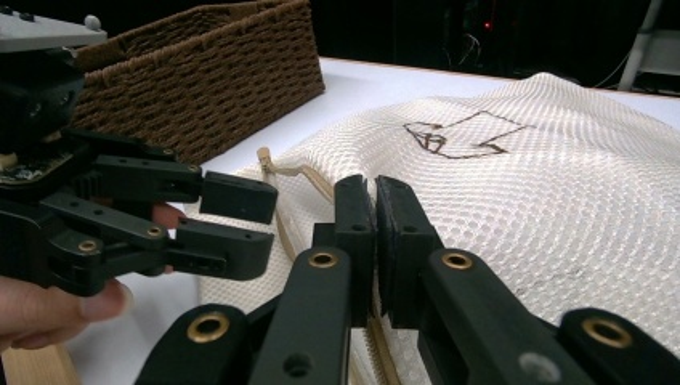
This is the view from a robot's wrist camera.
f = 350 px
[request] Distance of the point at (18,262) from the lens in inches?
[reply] 4.7 in.
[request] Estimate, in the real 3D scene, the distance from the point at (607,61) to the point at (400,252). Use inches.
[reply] 71.2 in.
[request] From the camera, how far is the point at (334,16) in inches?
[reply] 65.0 in.
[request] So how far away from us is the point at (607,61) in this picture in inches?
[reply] 55.8 in.
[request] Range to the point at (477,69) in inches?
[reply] 69.5 in.
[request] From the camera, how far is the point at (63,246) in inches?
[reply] 4.6 in.
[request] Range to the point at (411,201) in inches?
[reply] 3.7 in.
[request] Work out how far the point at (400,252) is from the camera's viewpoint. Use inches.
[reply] 3.1 in.
